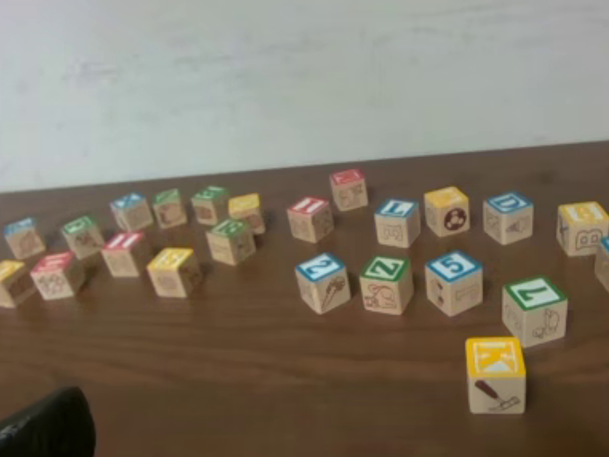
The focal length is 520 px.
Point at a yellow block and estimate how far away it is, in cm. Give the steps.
Position in the image: (494, 357)
Edge pixels: (467, 357), (521, 357)
Apparent span = 521 - 467 = 54 px
Real span ≈ 2.9 cm
Depth = focal length × real span / apparent span = 520 × 2.9 / 54 = 27.9 cm
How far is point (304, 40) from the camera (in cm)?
56.9
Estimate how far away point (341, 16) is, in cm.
55.1
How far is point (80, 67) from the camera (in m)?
0.621
